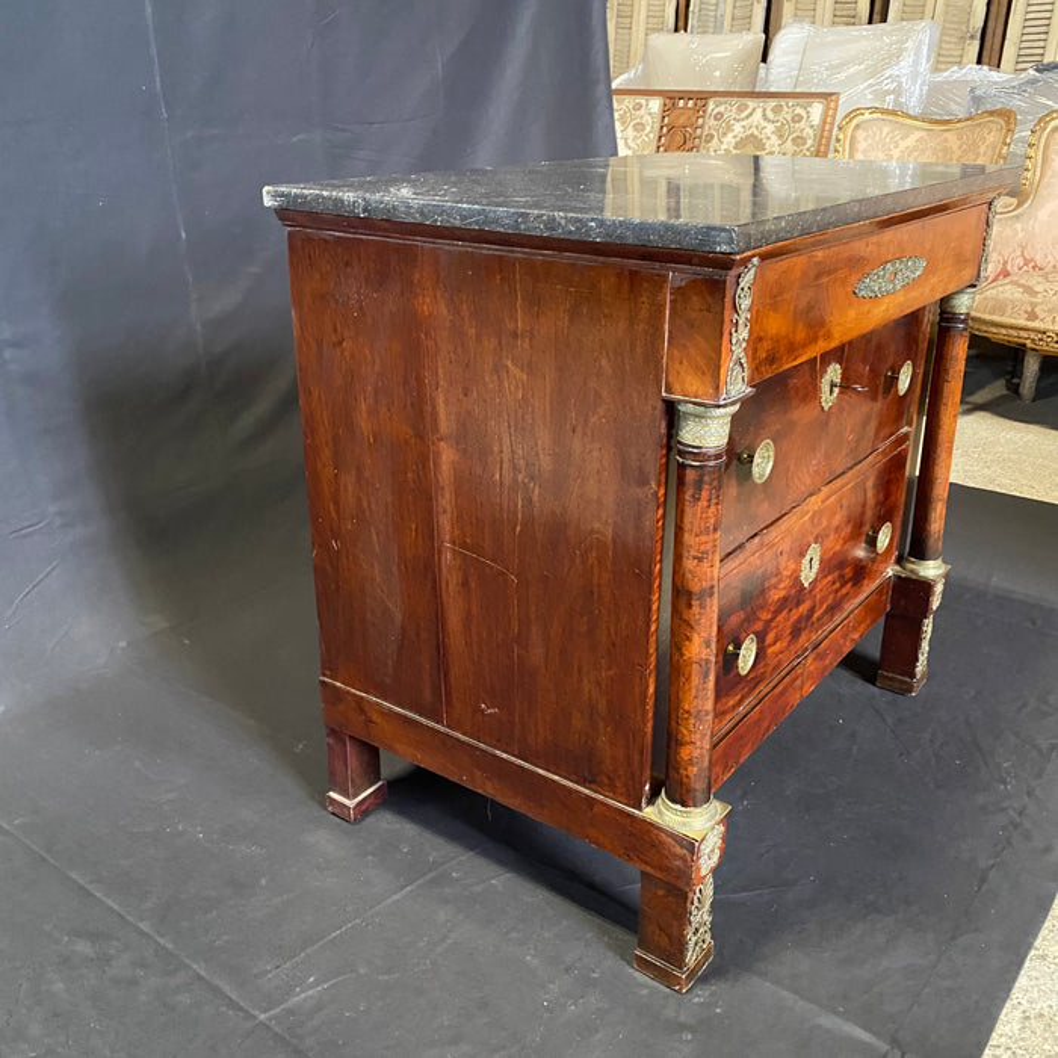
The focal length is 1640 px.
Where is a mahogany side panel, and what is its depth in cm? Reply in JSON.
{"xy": [546, 505], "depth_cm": 207.5}
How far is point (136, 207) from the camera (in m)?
2.939
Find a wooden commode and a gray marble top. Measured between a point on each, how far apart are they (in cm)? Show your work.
Wooden commode: pixel (621, 475), depth ~ 198.9 cm
Gray marble top: pixel (652, 197), depth ~ 203.2 cm
Offset across the image ~ 34.8 cm
Depth offset = 203.2 - 198.9 = 4.3 cm
Distance = sqrt(offset across the image**2 + depth offset**2) = sqrt(34.8**2 + 4.3**2) = 35.1 cm
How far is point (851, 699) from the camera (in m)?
2.882
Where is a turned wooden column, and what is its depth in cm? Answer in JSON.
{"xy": [689, 705], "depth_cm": 206.3}
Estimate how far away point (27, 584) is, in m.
2.882
